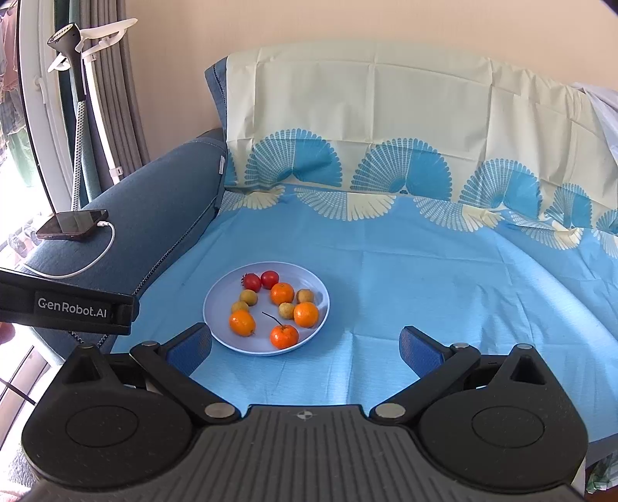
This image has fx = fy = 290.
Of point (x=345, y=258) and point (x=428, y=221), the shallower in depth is point (x=345, y=258).
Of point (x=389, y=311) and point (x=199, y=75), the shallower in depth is point (x=389, y=311).
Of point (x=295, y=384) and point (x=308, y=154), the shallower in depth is point (x=295, y=384).
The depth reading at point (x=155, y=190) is 527mm.
